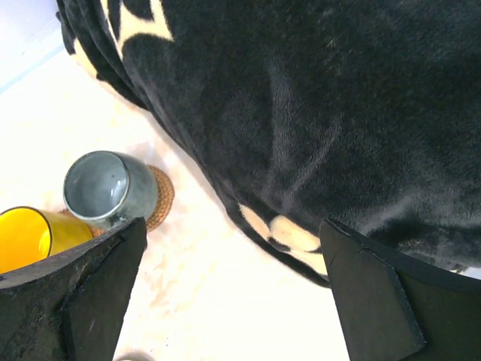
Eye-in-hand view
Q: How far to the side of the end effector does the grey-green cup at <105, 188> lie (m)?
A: left: 0.175
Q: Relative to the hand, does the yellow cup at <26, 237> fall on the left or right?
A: left
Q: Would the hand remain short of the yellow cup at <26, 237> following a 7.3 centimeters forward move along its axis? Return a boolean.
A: true
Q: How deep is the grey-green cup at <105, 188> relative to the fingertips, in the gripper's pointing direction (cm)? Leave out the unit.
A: 16.6
